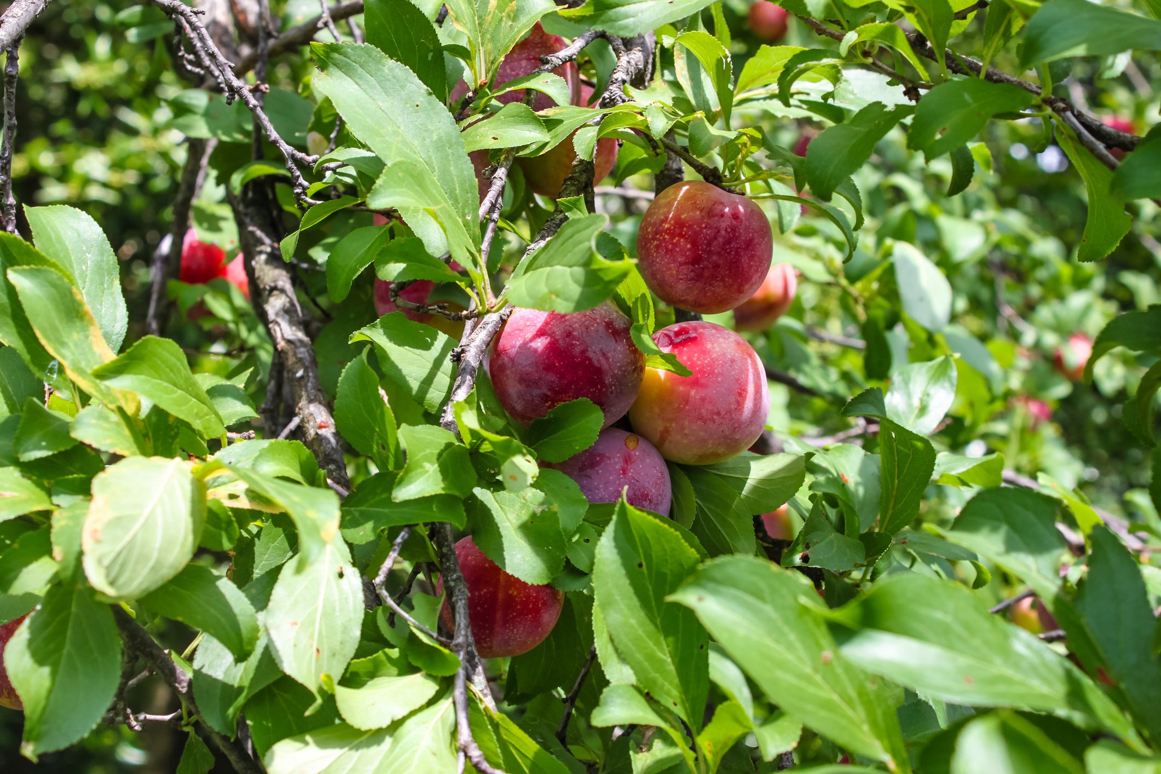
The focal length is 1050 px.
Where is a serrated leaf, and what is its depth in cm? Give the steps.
Pixel: (648, 613)
Endpoints: (620, 501), (694, 729)
Size in pixels = √((694 − 620)² + (729 − 501)²) = 240 px
True size ≈ 6.4 cm
Distance from the camera = focal length × true size / size in pixels = 1050 × 6.4 / 240 = 28.0 cm
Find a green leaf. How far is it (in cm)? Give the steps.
Pixel: (966, 652)
Endpoints: (845, 606), (1138, 740)
Size in pixels = √((1138 − 845)² + (740 − 606)²) = 322 px
True size ≈ 7.3 cm
Distance from the camera = focal length × true size / size in pixels = 1050 × 7.3 / 322 = 23.8 cm
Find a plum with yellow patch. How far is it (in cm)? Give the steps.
Pixel: (703, 396)
Endpoints: (679, 462), (727, 329)
Size in pixels = √((727 − 679)² + (462 − 329)²) = 141 px
True size ≈ 5.0 cm
Distance from the camera = focal length × true size / size in pixels = 1050 × 5.0 / 141 = 37.2 cm
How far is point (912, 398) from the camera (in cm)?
46.9
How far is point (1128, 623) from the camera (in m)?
0.253
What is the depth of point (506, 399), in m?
0.347
